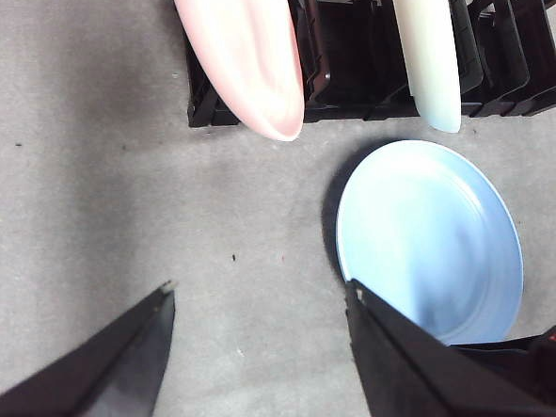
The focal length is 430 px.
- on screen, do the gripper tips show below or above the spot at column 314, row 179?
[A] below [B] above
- A
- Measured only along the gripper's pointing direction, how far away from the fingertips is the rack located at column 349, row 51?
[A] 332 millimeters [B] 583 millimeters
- A
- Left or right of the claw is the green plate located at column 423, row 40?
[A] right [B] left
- A
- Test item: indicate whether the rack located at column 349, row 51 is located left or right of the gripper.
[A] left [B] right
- B
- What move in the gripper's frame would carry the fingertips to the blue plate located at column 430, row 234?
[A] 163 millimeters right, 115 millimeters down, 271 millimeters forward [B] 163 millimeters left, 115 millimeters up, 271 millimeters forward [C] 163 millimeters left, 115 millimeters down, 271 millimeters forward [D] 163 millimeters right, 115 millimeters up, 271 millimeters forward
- A
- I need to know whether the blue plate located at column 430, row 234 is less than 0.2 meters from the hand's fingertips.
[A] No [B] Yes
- A
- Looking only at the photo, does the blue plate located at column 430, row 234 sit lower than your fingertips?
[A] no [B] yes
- A
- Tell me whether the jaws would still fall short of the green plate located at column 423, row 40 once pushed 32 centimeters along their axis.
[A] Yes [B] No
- B
